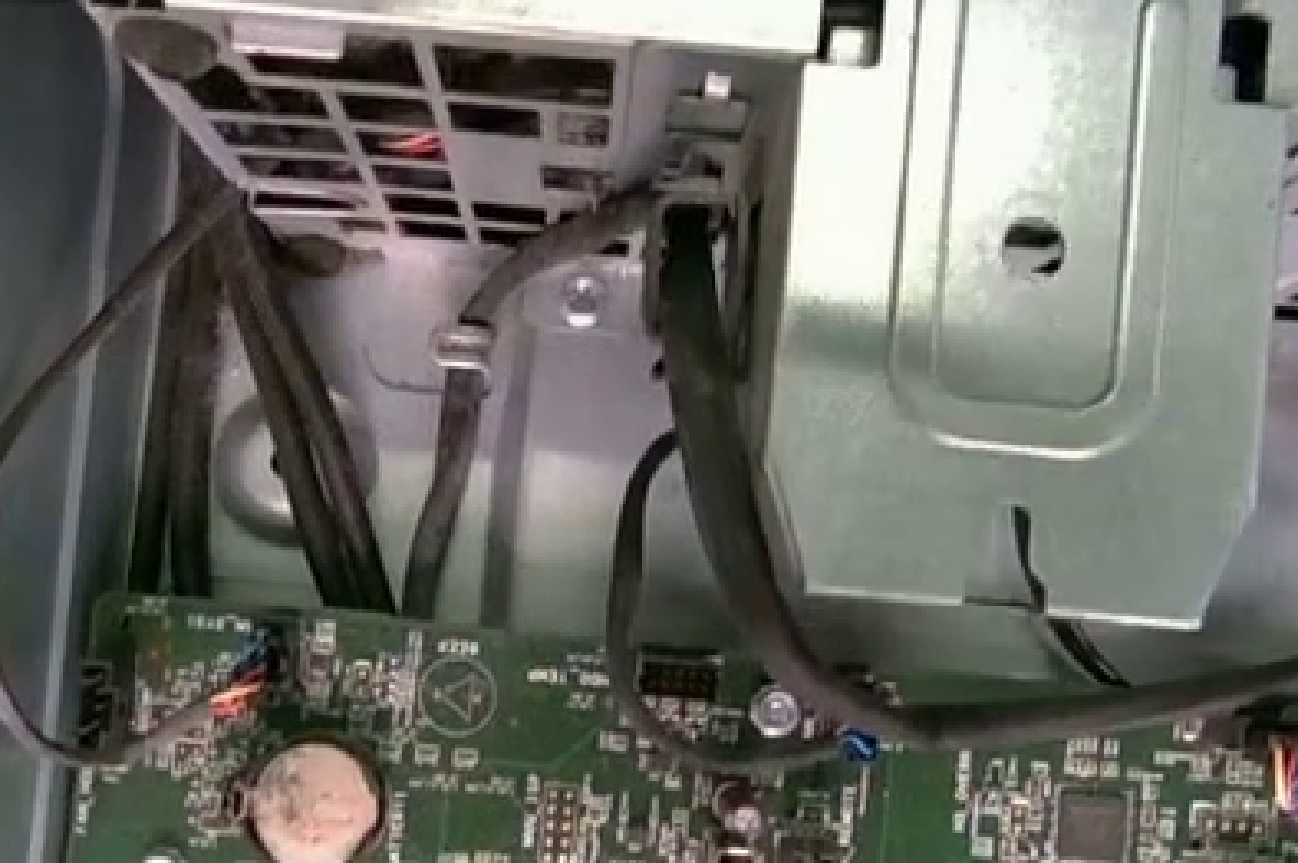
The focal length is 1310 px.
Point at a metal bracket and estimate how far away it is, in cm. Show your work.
Pixel: (1029, 271)
Edges: (795, 155), (1274, 195)
Size in the image = √((1274 - 795)² + (195 - 155)²) = 481 px
Actual size ≈ 4.7 cm
Depth = focal length × actual size / size in the image = 1310 × 4.7 / 481 = 12.8 cm
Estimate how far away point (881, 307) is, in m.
0.127
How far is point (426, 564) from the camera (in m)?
0.222
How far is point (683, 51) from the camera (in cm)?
13.1
